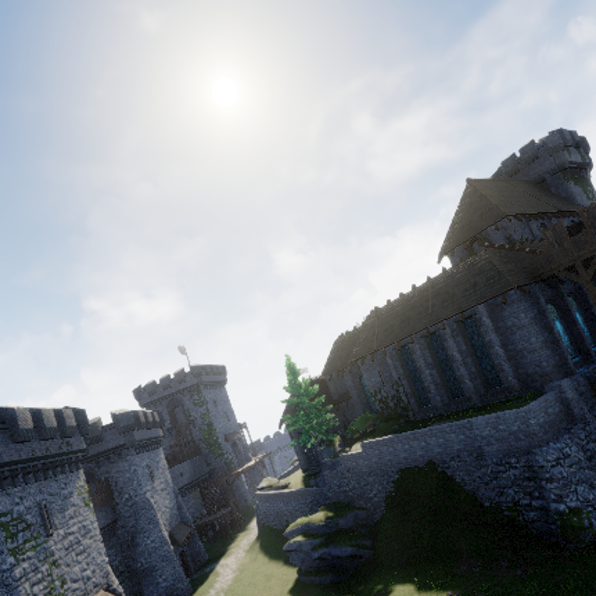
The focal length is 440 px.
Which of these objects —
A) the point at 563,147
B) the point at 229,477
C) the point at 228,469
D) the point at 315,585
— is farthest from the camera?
the point at 228,469

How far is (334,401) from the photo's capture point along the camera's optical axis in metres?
44.6

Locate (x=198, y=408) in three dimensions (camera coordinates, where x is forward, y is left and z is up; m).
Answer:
(67.48, 15.01, -17.27)

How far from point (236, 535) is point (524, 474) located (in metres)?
40.6

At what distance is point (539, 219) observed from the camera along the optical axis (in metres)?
37.5

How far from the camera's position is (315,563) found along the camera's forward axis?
3014cm

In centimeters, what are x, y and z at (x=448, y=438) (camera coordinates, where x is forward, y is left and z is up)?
(2476, -879, -830)

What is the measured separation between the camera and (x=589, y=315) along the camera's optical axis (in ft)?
95.5

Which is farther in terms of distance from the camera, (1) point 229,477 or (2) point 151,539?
(1) point 229,477

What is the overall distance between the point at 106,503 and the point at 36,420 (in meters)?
15.4

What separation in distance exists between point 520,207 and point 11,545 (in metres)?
40.5

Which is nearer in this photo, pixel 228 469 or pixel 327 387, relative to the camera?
pixel 327 387

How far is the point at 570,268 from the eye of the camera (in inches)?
1016

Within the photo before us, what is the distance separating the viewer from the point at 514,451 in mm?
21390

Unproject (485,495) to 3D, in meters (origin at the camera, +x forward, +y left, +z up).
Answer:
(22.66, -10.20, -10.78)

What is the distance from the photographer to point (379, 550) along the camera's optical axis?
2740cm

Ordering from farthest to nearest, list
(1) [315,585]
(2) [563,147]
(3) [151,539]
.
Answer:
1. (2) [563,147]
2. (3) [151,539]
3. (1) [315,585]

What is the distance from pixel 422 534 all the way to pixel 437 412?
8.61 meters

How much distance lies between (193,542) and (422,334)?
113ft

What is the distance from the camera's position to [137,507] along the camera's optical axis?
127 ft

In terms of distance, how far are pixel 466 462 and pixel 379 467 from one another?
25.0 feet

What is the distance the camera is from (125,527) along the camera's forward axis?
38233 mm

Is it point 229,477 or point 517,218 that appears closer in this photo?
point 517,218
